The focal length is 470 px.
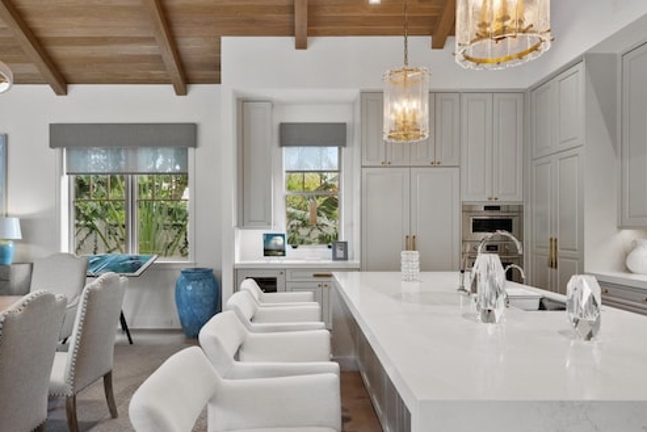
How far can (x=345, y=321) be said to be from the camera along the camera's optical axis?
4.44m

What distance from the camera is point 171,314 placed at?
18.4 feet

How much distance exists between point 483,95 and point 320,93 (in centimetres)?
168

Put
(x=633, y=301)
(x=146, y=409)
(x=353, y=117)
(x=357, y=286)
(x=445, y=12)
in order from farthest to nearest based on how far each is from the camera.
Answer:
(x=353, y=117) > (x=445, y=12) > (x=633, y=301) > (x=357, y=286) > (x=146, y=409)

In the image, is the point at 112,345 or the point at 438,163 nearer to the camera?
the point at 112,345

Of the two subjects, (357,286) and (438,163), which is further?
(438,163)

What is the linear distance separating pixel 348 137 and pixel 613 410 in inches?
190

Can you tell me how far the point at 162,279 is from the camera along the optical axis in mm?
5632

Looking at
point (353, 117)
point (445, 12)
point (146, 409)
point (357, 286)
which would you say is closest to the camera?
point (146, 409)

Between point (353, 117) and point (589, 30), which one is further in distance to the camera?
point (353, 117)

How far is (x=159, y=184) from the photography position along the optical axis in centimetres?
582

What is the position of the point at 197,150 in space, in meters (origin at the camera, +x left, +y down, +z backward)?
(1.56, -0.81, -5.70)

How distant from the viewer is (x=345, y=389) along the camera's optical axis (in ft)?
11.7

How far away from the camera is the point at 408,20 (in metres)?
4.78

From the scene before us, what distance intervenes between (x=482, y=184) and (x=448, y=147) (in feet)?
1.71

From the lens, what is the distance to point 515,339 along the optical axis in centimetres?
147

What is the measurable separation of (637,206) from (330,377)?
10.7 feet

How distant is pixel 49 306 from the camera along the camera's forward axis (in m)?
1.97

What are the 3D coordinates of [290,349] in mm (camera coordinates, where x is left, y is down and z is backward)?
(157, 634, -2173)

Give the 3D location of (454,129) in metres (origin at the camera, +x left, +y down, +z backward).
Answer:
(-1.34, -0.88, -4.91)

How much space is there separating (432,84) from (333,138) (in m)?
1.27

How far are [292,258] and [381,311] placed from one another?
3.65 metres

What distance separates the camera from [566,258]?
13.8 feet
